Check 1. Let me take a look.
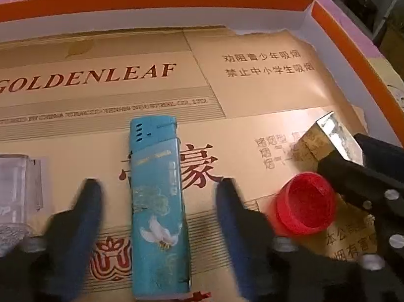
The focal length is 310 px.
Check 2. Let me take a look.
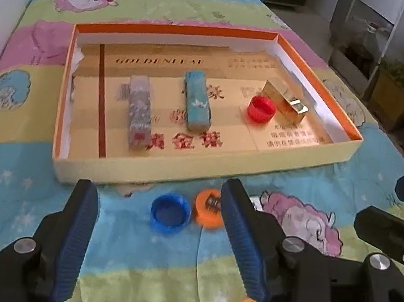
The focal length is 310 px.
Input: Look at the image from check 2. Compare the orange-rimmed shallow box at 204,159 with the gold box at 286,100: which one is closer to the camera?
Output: the orange-rimmed shallow box
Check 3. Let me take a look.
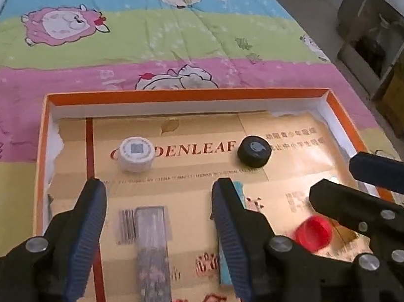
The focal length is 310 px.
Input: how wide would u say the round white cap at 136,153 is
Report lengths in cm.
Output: 2.9 cm
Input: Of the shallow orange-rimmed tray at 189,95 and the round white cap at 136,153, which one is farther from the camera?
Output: the shallow orange-rimmed tray
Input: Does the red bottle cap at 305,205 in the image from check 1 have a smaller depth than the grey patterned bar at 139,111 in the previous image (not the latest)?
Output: yes
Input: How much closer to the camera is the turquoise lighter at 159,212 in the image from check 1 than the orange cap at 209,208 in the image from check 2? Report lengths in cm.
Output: 10.3 cm
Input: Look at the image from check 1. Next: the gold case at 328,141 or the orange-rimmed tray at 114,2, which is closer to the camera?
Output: the gold case
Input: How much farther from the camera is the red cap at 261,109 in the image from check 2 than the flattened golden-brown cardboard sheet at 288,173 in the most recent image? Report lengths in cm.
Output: 7.2 cm
